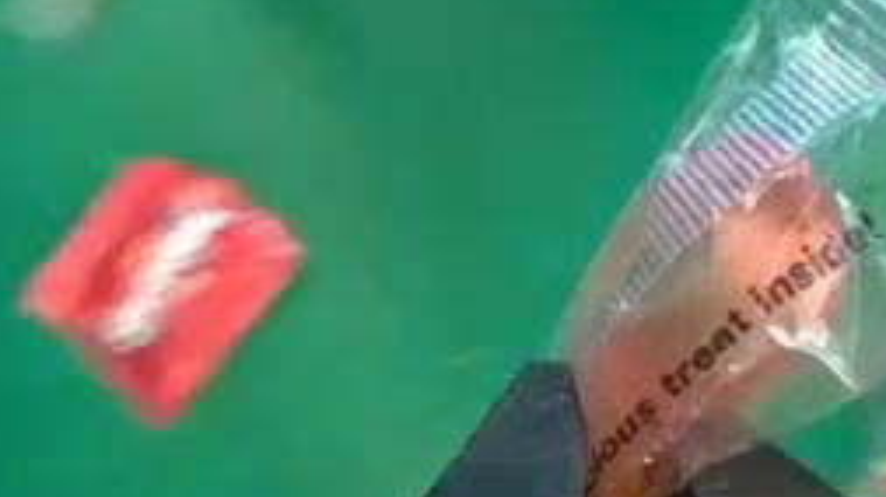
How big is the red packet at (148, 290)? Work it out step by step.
Physical size ≈ 8.2 cm
Opposite edges: (92, 359), (235, 187)
Size in the image = √((235 − 92)² + (359 − 187)²) = 224 px
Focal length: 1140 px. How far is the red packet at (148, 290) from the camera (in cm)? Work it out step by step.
Distance from the camera = focal length × physical size ÷ size in the image = 1140 × 8.2 ÷ 224 = 41.7 cm
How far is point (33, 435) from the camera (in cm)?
41.2
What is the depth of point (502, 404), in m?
0.099
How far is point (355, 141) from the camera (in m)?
0.422
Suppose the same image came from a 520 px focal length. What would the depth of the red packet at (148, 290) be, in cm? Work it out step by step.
Distance from the camera = focal length × physical size ÷ size in the image = 520 × 8.2 ÷ 224 = 19.0 cm
